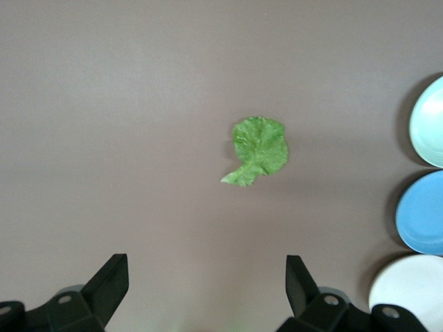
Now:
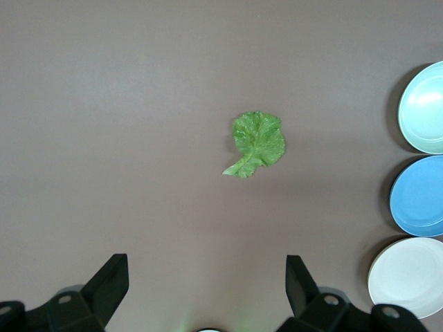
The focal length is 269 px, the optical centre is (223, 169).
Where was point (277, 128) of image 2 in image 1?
[281, 136]
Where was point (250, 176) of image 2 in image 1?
[250, 185]
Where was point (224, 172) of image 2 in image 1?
[222, 180]
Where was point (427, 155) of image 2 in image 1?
[438, 169]
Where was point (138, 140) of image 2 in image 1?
[132, 142]
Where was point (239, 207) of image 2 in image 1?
[237, 216]
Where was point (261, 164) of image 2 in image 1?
[262, 172]
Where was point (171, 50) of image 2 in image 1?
[169, 47]
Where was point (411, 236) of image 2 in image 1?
[416, 253]
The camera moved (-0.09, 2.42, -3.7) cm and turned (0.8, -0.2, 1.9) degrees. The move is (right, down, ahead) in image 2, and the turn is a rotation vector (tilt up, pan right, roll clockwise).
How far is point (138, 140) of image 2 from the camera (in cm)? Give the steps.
Same point in image 1: (132, 142)
Lens distortion: small
Without the rotation = (132, 142) rotated by (-0.8, 0.2, -1.9) degrees = (132, 149)
Parallax in y = 149 - 140 = 9 px, too small to triangulate
Estimated depth: about 60.5 cm
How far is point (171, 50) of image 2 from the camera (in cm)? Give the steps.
Same point in image 1: (169, 47)
Lens distortion: small
Without the rotation = (169, 47) rotated by (-0.8, 0.2, -1.9) degrees = (166, 53)
Parallax in x = 166 - 171 = -5 px, too small to triangulate
Estimated depth: about 56.5 cm
